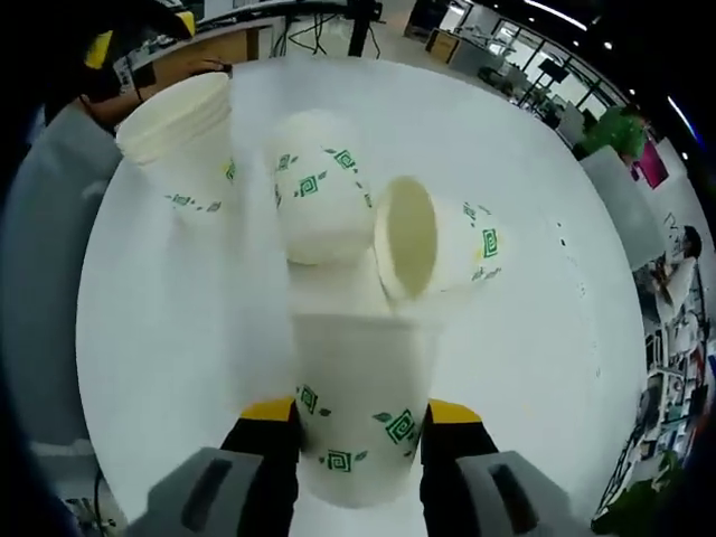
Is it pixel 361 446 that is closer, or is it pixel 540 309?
pixel 361 446

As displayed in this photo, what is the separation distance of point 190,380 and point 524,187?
1.406ft

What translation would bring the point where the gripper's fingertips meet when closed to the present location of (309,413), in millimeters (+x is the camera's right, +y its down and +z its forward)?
(-30, -7, -51)

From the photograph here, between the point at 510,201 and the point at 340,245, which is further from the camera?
the point at 510,201

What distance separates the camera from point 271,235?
157 mm

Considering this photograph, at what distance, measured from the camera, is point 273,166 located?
0.417 feet

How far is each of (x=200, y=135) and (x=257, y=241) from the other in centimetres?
8.6

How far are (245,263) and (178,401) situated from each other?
109mm

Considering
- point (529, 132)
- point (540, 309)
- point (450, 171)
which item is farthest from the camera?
point (529, 132)

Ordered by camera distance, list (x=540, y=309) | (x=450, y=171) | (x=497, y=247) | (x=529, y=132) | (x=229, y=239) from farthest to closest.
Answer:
1. (x=529, y=132)
2. (x=450, y=171)
3. (x=540, y=309)
4. (x=229, y=239)
5. (x=497, y=247)

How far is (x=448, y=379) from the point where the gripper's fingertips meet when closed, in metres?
0.057

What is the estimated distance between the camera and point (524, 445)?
139 millimetres

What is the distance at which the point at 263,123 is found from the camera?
7.74 inches

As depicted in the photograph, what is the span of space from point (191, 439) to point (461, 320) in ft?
0.703

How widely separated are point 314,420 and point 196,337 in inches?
4.11

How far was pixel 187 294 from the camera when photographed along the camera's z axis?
0.430 feet

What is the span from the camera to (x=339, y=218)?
114 millimetres

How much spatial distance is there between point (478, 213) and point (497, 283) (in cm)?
9.0

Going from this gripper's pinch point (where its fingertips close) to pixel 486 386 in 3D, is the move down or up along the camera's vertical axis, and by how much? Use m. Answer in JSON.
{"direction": "down", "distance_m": 0.025}

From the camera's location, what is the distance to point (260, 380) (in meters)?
0.125

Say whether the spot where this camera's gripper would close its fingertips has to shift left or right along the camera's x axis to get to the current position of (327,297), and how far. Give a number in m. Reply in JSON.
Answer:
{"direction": "left", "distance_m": 0.032}

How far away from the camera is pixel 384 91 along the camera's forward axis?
26.8 cm

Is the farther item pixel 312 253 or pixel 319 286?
pixel 319 286

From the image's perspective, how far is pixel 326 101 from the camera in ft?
0.752

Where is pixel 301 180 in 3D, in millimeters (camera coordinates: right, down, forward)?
(-31, -55, 113)

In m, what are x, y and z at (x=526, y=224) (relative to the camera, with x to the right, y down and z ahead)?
(0.204, -0.073, 0.226)

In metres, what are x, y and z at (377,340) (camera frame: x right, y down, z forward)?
(0.006, 0.018, 0.074)
